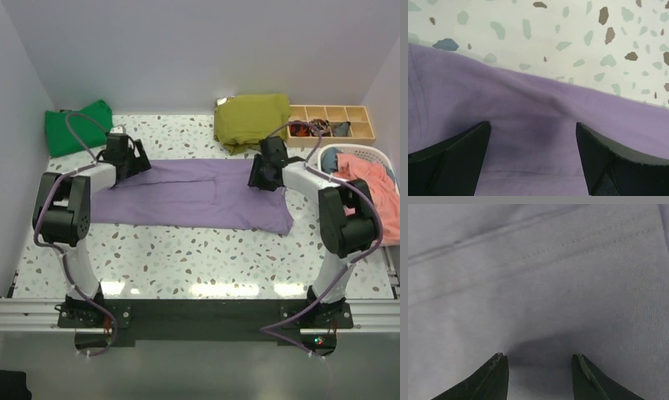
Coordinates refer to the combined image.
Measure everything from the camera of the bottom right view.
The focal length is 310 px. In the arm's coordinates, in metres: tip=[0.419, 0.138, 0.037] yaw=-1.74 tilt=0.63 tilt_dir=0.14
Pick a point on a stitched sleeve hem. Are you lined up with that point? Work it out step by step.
Stitched sleeve hem: at (520, 261)
Where the gripper would land if lowered vertically: (549, 342)
Error right in the picture ≈ -0.017 m
Error up in the picture ≈ 0.045 m
Picture right, in the arm's axes = (cos(yaw), sin(yaw)) = (cos(-1.74), sin(-1.74)) = (-0.168, -0.986)
Picture up, in the arm's axes = (-sin(yaw), cos(yaw)) = (0.986, -0.168)
Move = error right × picture right + error up × picture up = -0.017 × (-0.168, -0.986) + 0.045 × (0.986, -0.168) = (0.047, 0.009) m
New position = tip + move = (0.419, 0.138) + (0.047, 0.009) = (0.466, 0.147) m
Length of the move = √(0.047² + 0.009²) = 0.048 m
Lined up (within 0.02 m)? 0.048 ≥ 0.02, so no
